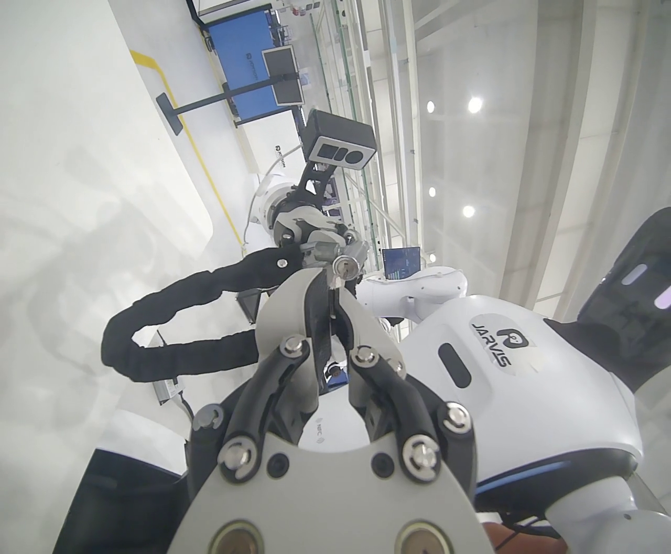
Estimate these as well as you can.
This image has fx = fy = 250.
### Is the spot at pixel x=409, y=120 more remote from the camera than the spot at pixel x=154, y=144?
yes

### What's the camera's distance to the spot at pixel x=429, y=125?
4.71 m

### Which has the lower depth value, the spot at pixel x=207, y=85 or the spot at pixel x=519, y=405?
the spot at pixel x=519, y=405

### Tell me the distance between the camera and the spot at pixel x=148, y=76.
1.89 m

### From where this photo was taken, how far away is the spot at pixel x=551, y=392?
0.25 m

